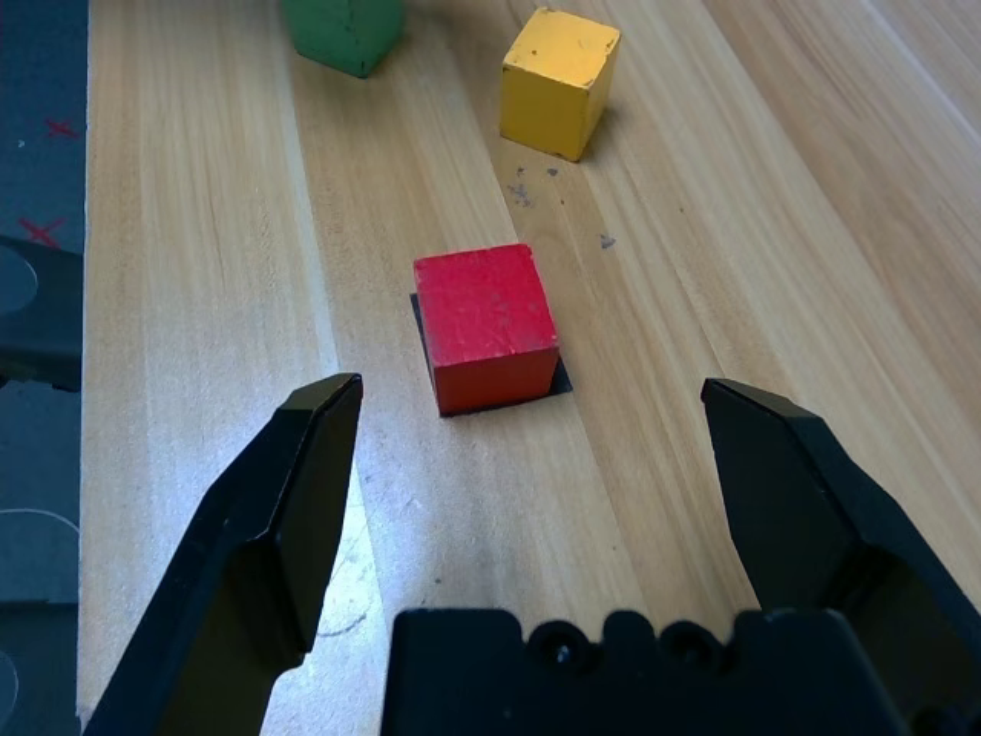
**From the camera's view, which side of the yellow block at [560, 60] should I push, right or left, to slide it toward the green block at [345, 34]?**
right

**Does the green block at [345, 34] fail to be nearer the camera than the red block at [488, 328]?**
yes

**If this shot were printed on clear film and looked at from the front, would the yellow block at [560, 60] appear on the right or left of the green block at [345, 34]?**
right

